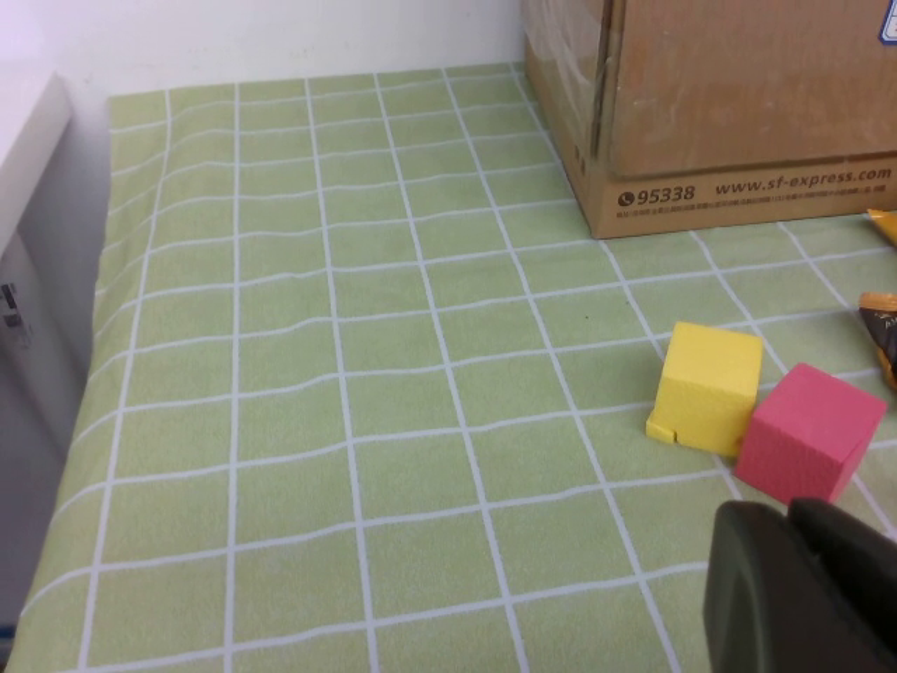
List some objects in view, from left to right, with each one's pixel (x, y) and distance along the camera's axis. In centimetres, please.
- green checkered tablecloth: [370, 387], 39.5 cm
- brown cardboard box: [663, 115], 42.0 cm
- yellow block: [707, 396], 34.2 cm
- pink block: [809, 436], 31.7 cm

